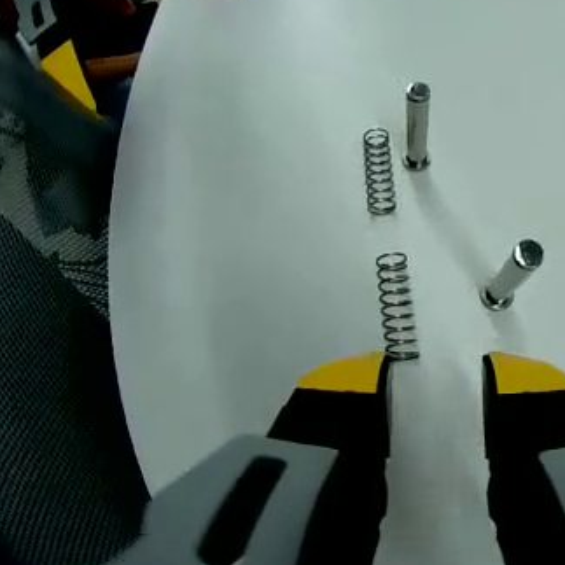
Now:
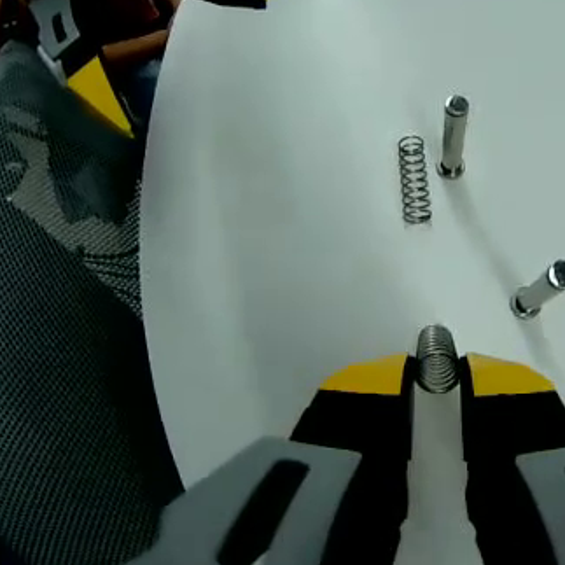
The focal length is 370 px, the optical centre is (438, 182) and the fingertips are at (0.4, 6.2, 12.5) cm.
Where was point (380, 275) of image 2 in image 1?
[345, 268]
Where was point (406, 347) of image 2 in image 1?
[377, 343]
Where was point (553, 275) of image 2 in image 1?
[519, 254]
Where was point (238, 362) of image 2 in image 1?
[206, 364]
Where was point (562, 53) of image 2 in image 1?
[530, 50]
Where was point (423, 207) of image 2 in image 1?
[388, 199]
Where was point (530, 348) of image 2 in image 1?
[503, 340]
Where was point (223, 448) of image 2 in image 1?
[192, 454]
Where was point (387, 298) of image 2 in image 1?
[353, 292]
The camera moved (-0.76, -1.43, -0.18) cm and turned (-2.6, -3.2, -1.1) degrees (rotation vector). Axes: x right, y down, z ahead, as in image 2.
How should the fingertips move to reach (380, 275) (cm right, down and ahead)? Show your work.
Match in image 1: (345, 268)
Lens distortion: small
With the camera's turn undone = (345, 268) rotated by (2.6, 3.2, 1.1) degrees = (366, 248)
Disparity in y = 248 - 275 = -27 px
Pixels from centre = 248 - 182 = 66 px
Depth = (focal length × move down - pixels from centre × move ahead) / disparity = (370 × (-1.43) - 66 × (-0.18)) / (-27) = (-529.1 - (-11.88)) / (-27) = -517.22 / (-27) = 19.2 cm
Right of the camera ≈ -3.1 cm
Down from the camera ≈ 5.0 cm
Offset = (right, down, depth) - fingertips = (-3.1, 5.0, 19.2) - (0.4, 6.2, 12.5) = (-3.5, -1.2, 6.7) cm
Between the fingers? no
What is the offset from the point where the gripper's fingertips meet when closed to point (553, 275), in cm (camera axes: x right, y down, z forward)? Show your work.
Match in image 1: (519, 254)
Lens distortion: small
With the camera's turn undone = (519, 254) rotated by (2.6, 3.2, 1.1) degrees = (539, 239)
Disparity in y = 239 - 275 = -36 px
Pixels from centre = 239 - 182 = 57 px
Depth = (focal length × move down - pixels from centre × move ahead) / disparity = (370 × (-1.43) - 57 × (-0.18)) / (-36) = (-529.1 - (-10.26)) / (-36) = -518.84 / (-36) = 14.4 cm
Right of the camera ≈ 4.8 cm
Down from the camera ≈ 3.9 cm
Offset = (right, down, depth) - fingertips = (4.8, 3.9, 14.4) - (0.4, 6.2, 12.5) = (4.4, -2.3, 1.9) cm
Between the fingers? no
